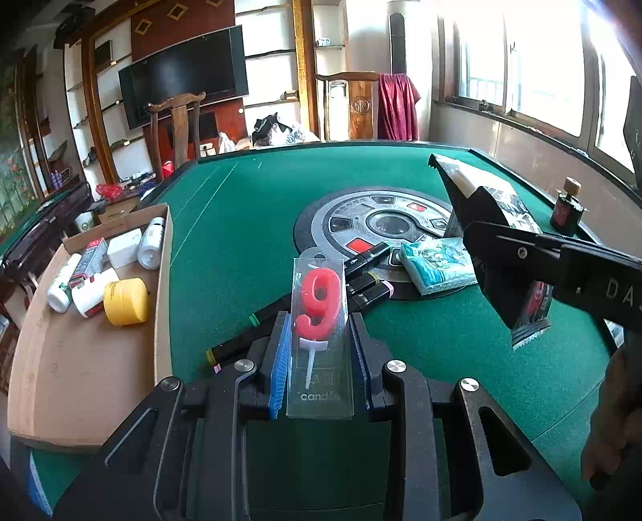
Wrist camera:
the spot at pixel (397,255) depth (from camera) (m): 0.241
the spot at pixel (366,102) depth estimate (m): 1.070
estimated depth of the spot at pixel (373,402) (m): 0.068
